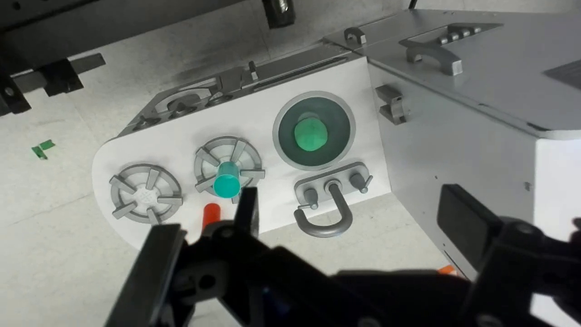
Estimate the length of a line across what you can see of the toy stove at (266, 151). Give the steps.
Actual size ~ 55.8 cm
Edges: (93, 185), (378, 130)
Size in the image = sqrt((378 - 93)**2 + (185 - 130)**2) = 290 px
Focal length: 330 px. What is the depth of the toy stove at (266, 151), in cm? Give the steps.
Depth = focal length * actual size / size in the image = 330 * 55.8 / 290 = 63.5 cm
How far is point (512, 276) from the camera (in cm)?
8.8
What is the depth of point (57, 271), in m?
1.234
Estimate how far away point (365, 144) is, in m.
0.666
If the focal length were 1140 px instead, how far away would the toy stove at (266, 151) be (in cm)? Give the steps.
Depth = focal length * actual size / size in the image = 1140 * 55.8 / 290 = 219.4 cm
